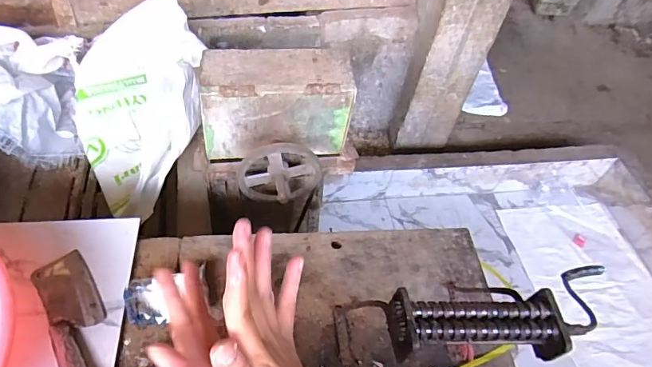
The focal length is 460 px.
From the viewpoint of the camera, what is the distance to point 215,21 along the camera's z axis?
5.631 ft

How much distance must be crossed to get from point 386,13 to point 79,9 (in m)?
1.16

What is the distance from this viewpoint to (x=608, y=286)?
1.80 m

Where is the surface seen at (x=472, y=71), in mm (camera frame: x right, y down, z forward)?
(587, -453, 1918)

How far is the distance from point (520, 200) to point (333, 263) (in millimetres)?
1567

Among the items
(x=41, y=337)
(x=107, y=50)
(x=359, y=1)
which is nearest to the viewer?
(x=41, y=337)

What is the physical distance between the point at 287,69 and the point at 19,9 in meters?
1.15

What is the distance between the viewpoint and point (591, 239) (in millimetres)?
1974

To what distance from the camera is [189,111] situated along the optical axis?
3.725 ft

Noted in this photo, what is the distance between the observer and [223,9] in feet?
5.58

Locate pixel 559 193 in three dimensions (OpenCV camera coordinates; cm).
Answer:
(101.6, 4.4, 208.7)

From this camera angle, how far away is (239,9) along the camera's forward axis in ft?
5.66

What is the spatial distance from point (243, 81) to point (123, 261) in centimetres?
46.6

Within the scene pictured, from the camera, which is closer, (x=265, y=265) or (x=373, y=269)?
(x=265, y=265)

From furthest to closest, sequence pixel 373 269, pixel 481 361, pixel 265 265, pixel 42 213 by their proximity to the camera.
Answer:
1. pixel 42 213
2. pixel 373 269
3. pixel 481 361
4. pixel 265 265

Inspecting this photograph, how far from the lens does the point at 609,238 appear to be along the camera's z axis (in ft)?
6.58

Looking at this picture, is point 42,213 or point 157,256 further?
point 42,213

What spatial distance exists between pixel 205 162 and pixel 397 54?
44.77 inches

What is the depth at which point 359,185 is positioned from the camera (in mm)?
1891

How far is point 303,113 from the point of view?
3.562 ft

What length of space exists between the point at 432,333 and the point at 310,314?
0.977 ft

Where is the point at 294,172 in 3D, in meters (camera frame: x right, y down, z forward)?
(-0.077, -0.026, 1.092)

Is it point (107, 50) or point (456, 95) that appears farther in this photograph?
point (456, 95)
